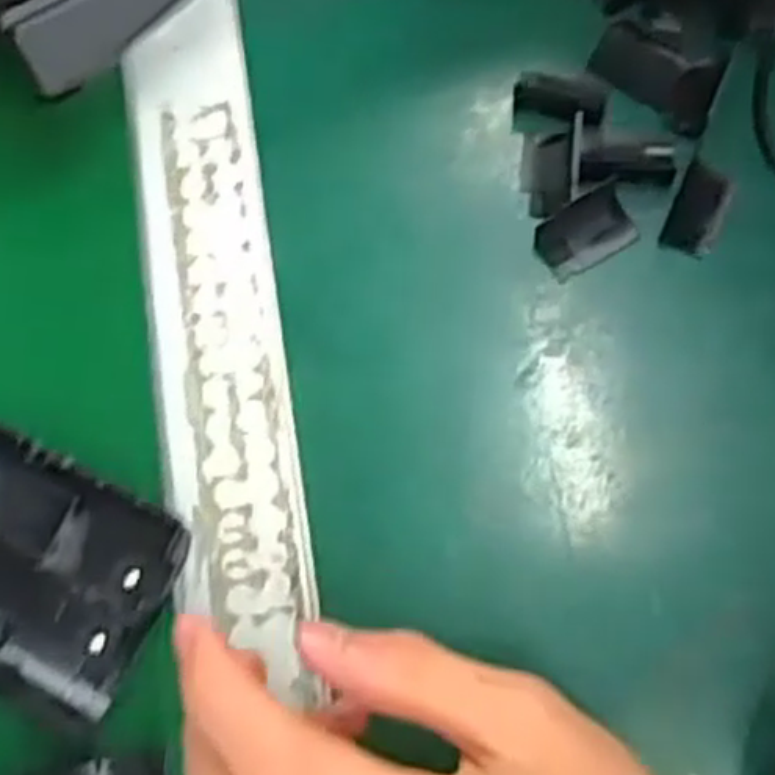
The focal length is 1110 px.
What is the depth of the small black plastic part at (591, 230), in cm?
37.1
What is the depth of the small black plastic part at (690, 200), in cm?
37.3
